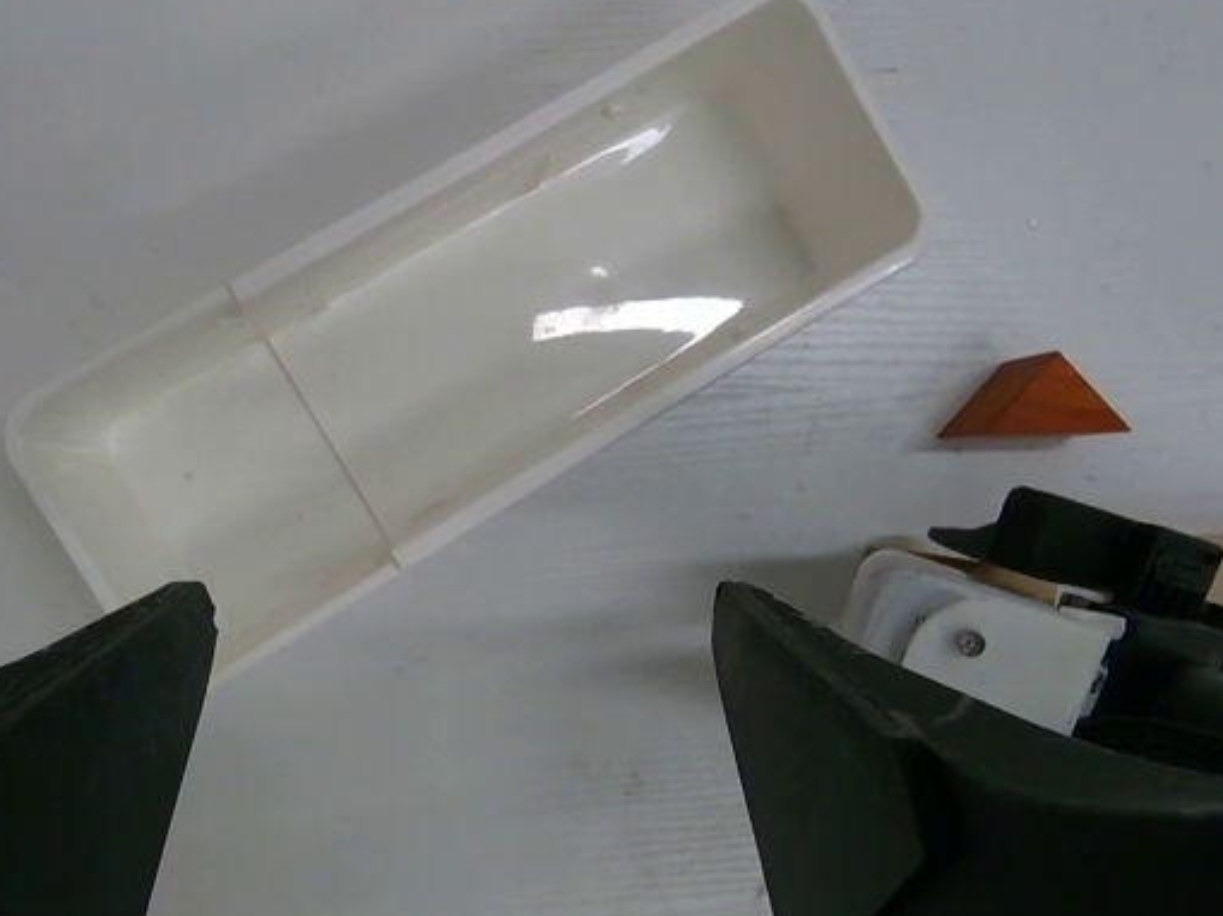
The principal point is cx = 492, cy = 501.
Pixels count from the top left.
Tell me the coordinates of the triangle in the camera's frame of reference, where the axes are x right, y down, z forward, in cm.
[19.5, -3.9, 33.3]
